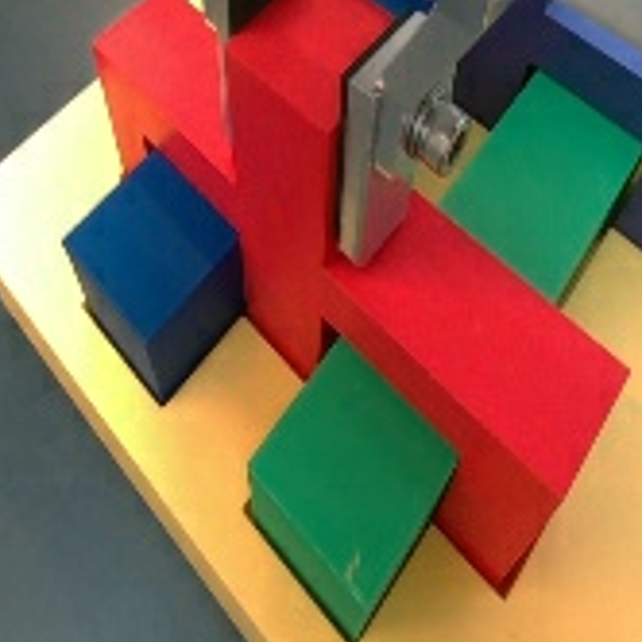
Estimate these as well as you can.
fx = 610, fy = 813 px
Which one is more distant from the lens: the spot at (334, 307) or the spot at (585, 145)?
spot at (585, 145)
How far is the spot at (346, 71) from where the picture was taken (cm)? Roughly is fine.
12
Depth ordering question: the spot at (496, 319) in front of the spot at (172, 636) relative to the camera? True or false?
true
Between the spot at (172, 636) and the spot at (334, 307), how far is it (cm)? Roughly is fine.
11
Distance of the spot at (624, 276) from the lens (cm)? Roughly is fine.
20
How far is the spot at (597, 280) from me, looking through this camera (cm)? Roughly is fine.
20
